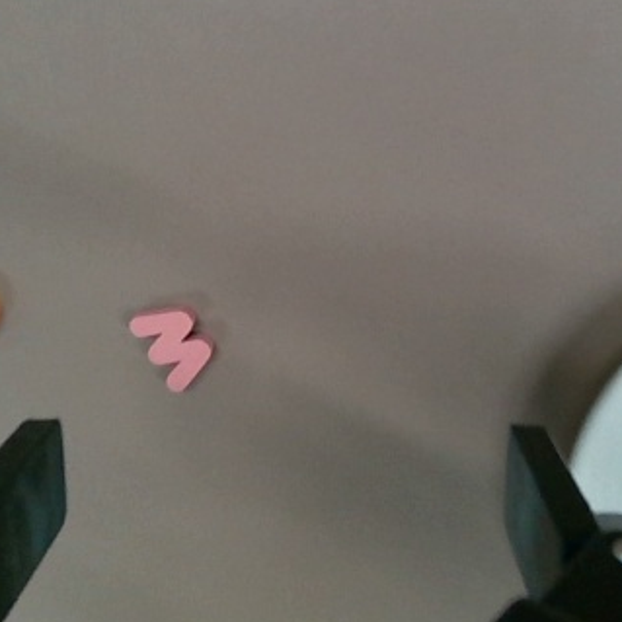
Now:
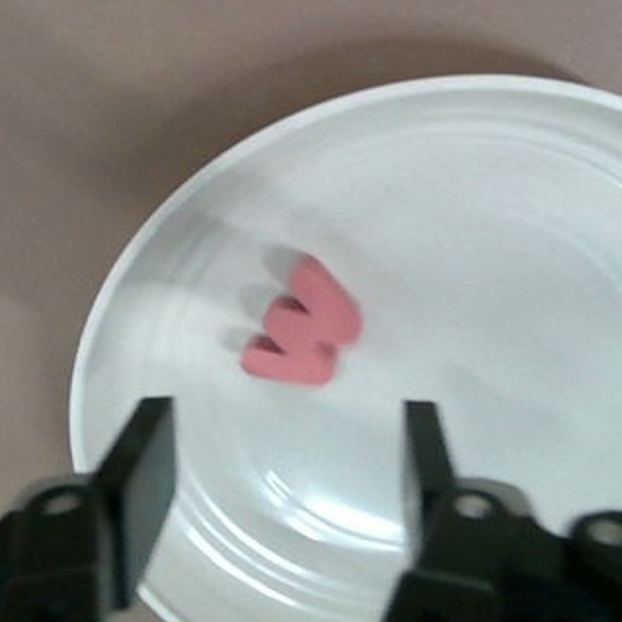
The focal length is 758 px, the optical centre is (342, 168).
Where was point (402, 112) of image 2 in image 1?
out of view
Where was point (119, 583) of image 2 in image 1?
on the gripper
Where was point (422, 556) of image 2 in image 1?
on the gripper
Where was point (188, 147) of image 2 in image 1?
[608, 326]
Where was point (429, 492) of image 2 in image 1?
on the gripper
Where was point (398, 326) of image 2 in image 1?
out of view
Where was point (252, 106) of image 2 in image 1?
out of view
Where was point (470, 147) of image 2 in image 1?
out of view
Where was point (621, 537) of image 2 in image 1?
on the gripper
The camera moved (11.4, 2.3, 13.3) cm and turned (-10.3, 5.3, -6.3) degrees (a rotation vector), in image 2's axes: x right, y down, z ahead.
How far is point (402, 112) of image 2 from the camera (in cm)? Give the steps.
In image 1: out of view, so can't triangulate
Depth ~ 17.5 cm
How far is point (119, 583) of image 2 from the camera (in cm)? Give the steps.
In image 1: it moves with the camera, so can't triangulate
Depth ~ 12.3 cm
